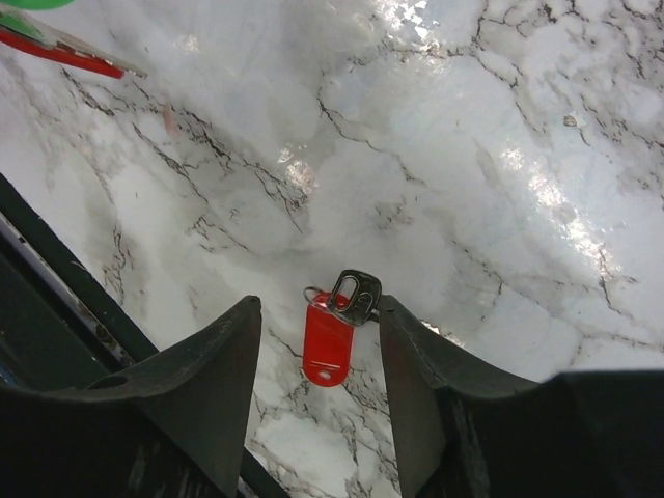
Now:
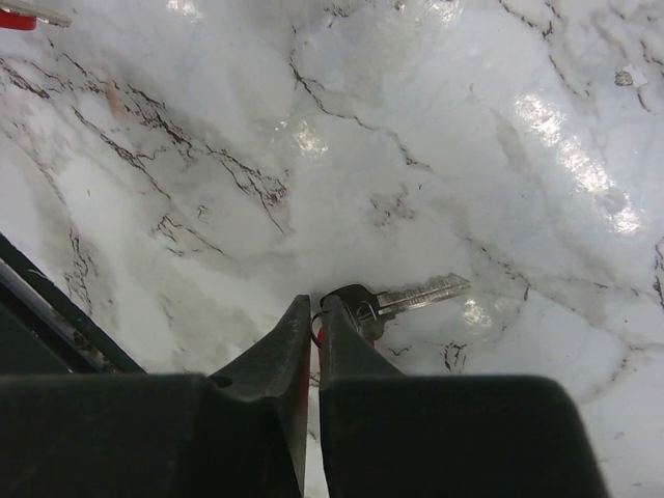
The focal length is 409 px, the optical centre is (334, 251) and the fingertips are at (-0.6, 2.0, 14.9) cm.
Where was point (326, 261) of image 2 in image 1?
[336, 258]
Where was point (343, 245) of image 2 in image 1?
[352, 244]
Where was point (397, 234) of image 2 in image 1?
[397, 237]
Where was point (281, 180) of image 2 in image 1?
[303, 189]
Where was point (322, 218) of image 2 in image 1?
[335, 221]
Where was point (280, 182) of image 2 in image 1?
[302, 191]
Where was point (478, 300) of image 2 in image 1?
[461, 293]
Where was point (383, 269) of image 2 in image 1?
[384, 265]
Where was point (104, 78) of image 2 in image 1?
[163, 101]
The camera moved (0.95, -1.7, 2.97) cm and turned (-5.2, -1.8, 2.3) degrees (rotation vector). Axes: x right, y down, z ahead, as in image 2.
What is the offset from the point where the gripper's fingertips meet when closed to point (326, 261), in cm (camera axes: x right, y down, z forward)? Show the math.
Match in image 1: (336, 258)
Lens distortion: small
Corrected for the turn = (336, 258) rotated by (5.2, 1.8, -2.3) degrees = (348, 220)
Parallax in y = 220 − 261 = -41 px
Pixels from centre = 220 − 251 = -31 px
Depth = (focal length × move down − pixels from centre × move ahead) / parallax = (409 × (-1.7) − (-31) × 2.97) / (-41) = (-695.3 − (-92.07)) / (-41) = -603.23 / (-41) = 14.7 cm
Right of the camera = (x − centre x) × depth / focal length = (326 − 334) × 14.7 / 409 = -0.3 cm
Down from the camera = (y − centre y) × depth / focal length = (261 − 251) × 14.7 / 409 = 0.4 cm
Offset = (right, down, depth) − fingertips = (-0.3, 0.4, 14.7) − (-0.6, 2.0, 14.9) = (0.3, -1.6, -0.2) cm
Between the fingers? maybe
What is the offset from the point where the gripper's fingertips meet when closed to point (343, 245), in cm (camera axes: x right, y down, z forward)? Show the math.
Match in image 1: (352, 244)
Lens distortion: small
Corrected for the turn = (352, 244) rotated by (5.2, 1.8, -2.3) degrees = (364, 206)
Parallax in y = 206 − 245 = -39 px
Pixels from centre = 206 − 251 = -45 px
Depth = (focal length × move down − pixels from centre × move ahead) / parallax = (409 × (-1.7) − (-45) × 2.97) / (-39) = (-695.3 − (-133.65)) / (-39) = -561.65 / (-39) = 14.4 cm
Right of the camera = (x − centre x) × depth / focal length = (343 − 334) × 14.4 / 409 = 0.3 cm
Down from the camera = (y − centre y) × depth / focal length = (245 − 251) × 14.4 / 409 = -0.2 cm
Offset = (right, down, depth) − fingertips = (0.3, -0.2, 14.4) − (-0.6, 2.0, 14.9) = (0.9, -2.2, -0.5) cm
Between the fingers? maybe
